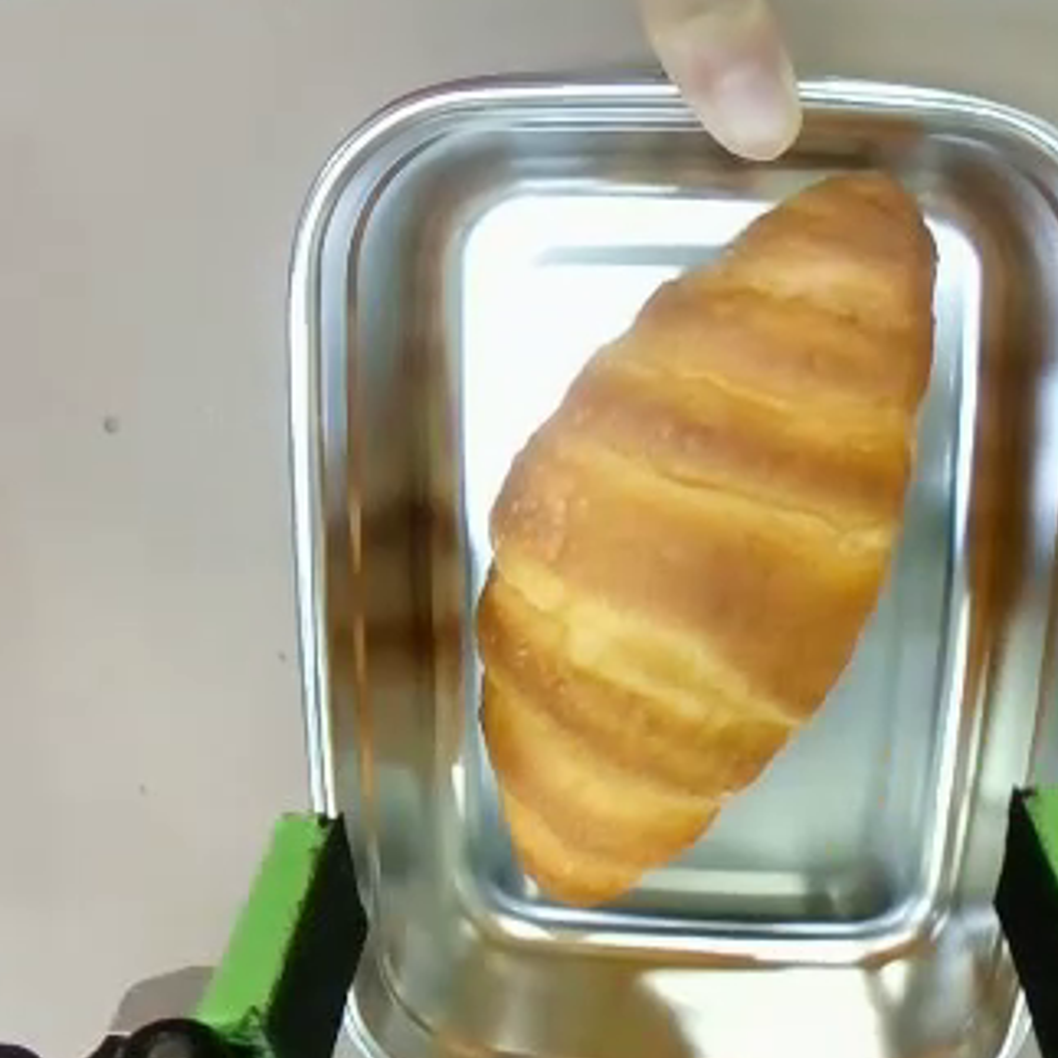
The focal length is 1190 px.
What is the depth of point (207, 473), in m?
0.239
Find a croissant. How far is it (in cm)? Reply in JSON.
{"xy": [705, 535], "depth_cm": 18.4}
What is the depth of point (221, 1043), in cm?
9.7
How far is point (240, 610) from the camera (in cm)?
24.5
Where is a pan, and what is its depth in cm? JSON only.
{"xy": [1056, 682], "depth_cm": 18.5}
